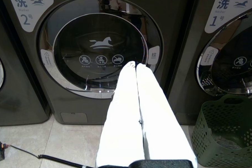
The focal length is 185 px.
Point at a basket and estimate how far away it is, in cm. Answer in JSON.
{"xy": [241, 135], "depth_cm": 111.9}
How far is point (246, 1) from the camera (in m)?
0.62
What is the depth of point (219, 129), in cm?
113.4
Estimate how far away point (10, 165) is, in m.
1.03
